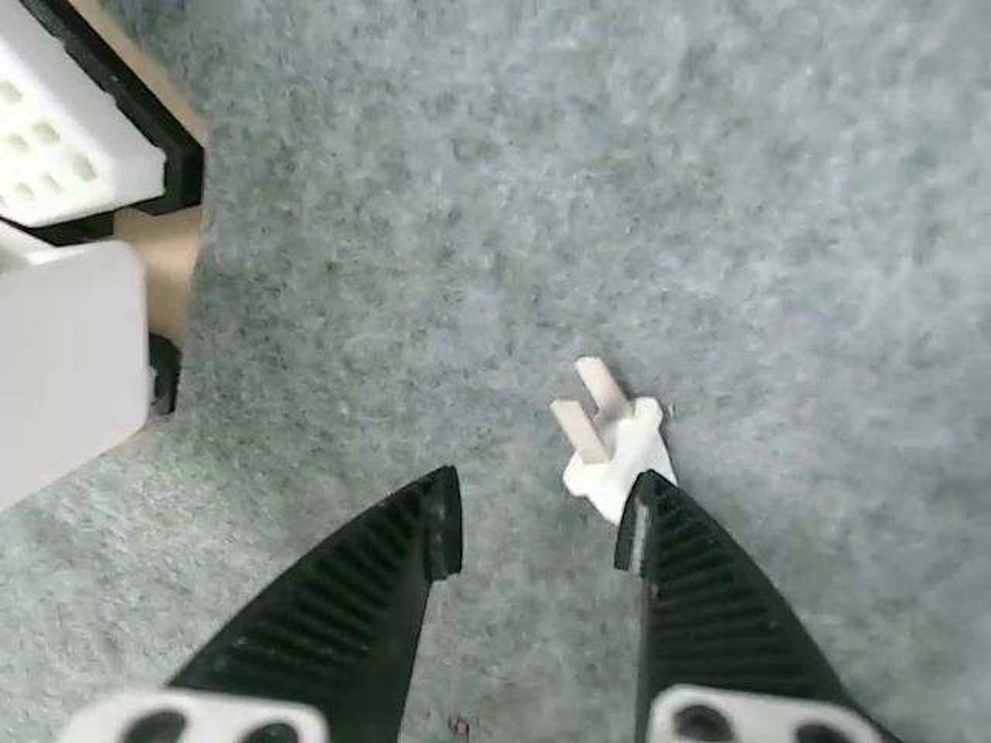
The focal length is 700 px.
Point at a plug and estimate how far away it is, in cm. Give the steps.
Location: (621, 451)
Opposite edges: (573, 446), (659, 429)
Apparent span = √((659 − 573)² + (446 − 429)²) = 88 px
Actual span ≈ 1.9 cm
Depth = focal length × actual span / apparent span = 700 × 1.9 / 88 = 15.1 cm
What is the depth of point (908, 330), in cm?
12.9
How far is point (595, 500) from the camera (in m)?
0.152
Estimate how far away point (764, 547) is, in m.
0.153
